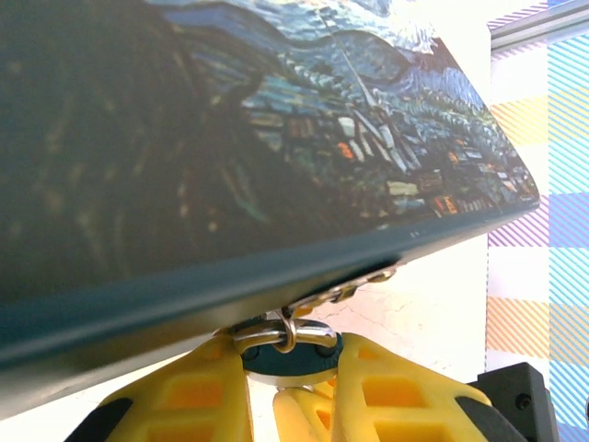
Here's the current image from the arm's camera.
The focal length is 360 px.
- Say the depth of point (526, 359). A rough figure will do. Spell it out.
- fifty-eight centimetres
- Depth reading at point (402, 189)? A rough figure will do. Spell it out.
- seven centimetres
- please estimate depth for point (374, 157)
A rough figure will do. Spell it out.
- seven centimetres
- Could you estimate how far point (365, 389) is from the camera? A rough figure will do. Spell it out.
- seven centimetres
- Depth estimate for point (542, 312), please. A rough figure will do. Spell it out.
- fifty-seven centimetres
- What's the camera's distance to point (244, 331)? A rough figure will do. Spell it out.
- eight centimetres
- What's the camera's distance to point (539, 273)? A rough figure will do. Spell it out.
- fifty-eight centimetres
